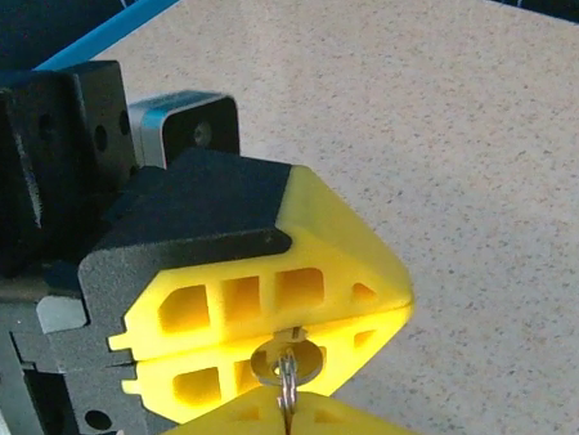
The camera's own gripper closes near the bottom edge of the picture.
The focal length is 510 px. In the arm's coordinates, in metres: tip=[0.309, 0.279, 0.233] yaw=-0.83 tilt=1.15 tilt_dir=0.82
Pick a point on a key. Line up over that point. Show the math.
Key: pixel (284, 368)
Going straight down, the gripper lands: below the picture
Error right in the picture: about 0.000 m
Error up in the picture: about 0.006 m
Picture right, in the arm's axes = (cos(yaw), sin(yaw)) = (cos(-0.83), sin(-0.83)) = (0.675, -0.738)
Picture up, in the arm's axes = (-sin(yaw), cos(yaw)) = (0.738, 0.675)
Move = error right * picture right + error up * picture up = 0.000 * (0.675, -0.738) + 0.006 * (0.738, 0.675) = (0.004, 0.004) m
New position = tip + move = (0.309, 0.279) + (0.004, 0.004) = (0.313, 0.283) m
Length of the move = sqrt(0.004^2 + 0.004^2) = 0.006 m
Already lined up (within 0.02 m)? 0.006 < 0.02, so yes
